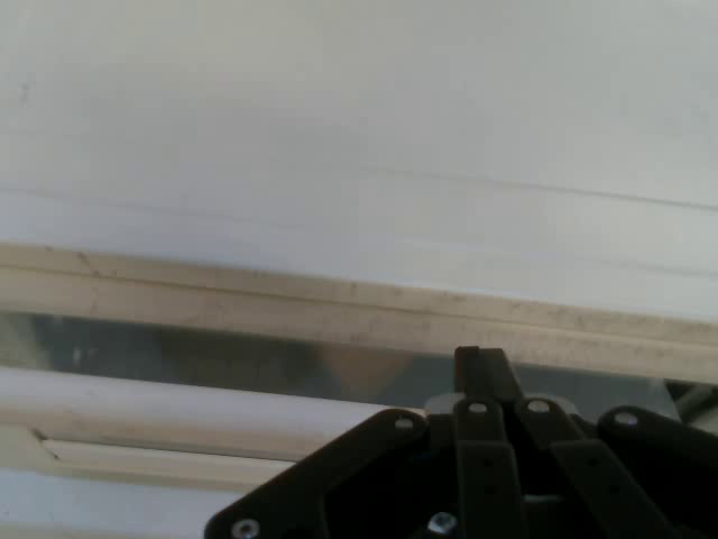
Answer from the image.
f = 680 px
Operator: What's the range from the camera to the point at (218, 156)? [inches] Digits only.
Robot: 10
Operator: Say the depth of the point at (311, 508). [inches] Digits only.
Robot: 4
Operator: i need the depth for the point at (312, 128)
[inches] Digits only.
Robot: 11
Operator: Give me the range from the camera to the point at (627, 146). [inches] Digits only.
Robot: 11
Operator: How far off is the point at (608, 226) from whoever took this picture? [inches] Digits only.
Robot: 11
